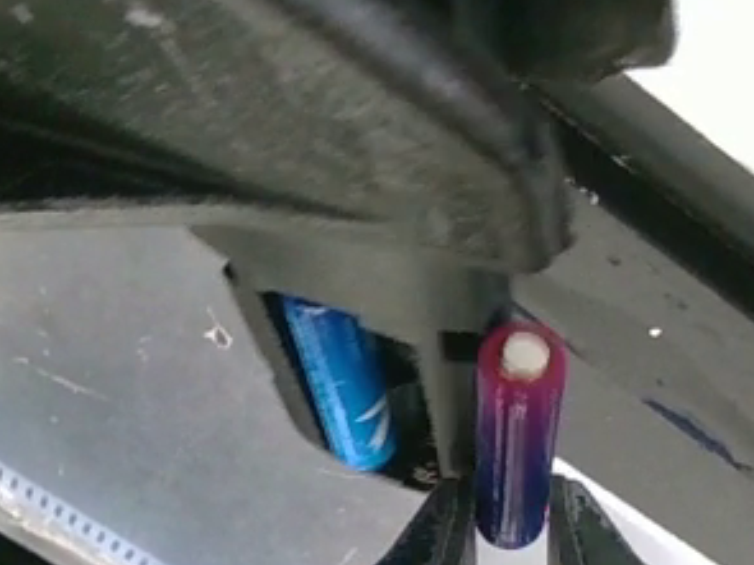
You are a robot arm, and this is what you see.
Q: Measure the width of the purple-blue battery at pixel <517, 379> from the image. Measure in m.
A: 0.010 metres.
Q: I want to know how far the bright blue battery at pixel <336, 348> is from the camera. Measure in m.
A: 0.130 metres.
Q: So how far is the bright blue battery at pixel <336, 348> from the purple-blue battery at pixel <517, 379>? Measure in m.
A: 0.027 metres.
